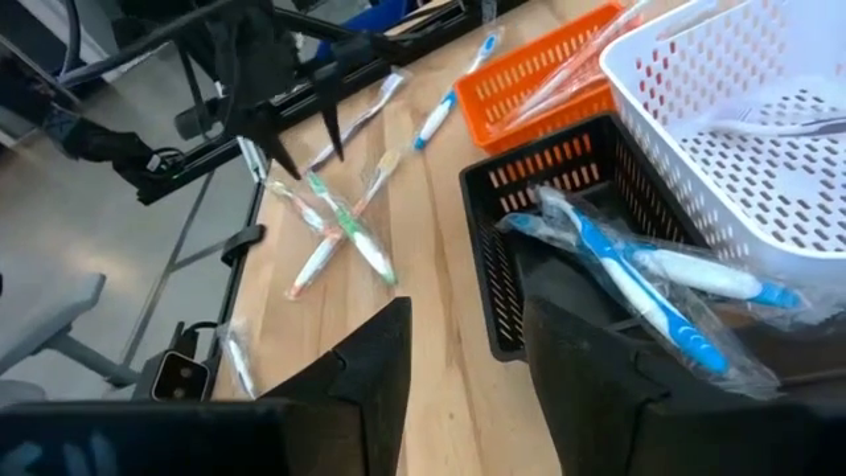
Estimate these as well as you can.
1. From the camera's perspective on the wrist, up or down to point at the toothbrush at (439, 114)? Tell me briefly.
That's a move up.
2. How far to go forward till I'm level with the toothbrush at (439, 114), in mm? Tell me briefly.
386 mm forward.
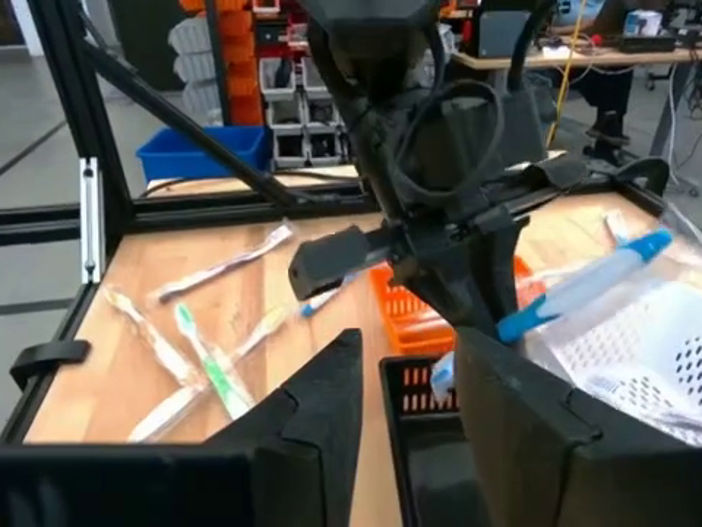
3. From the camera's perspective on the wrist, up or down to point at the toothbrush at (233, 394)? Tell me briefly.
That's a move down.
4. How far to go forward till I'm level with the toothbrush at (233, 394), in mm? Tell me briefly.
218 mm forward.
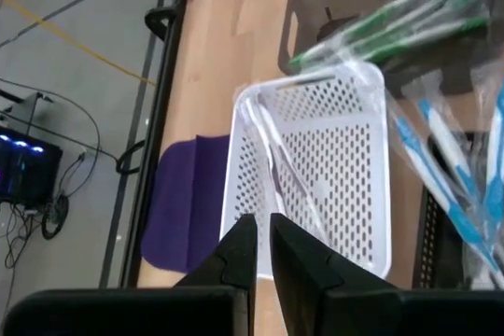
5. How far to go forward till I'm level with the toothbrush at (501, 139), in mm? Tell me briefly.
119 mm forward.
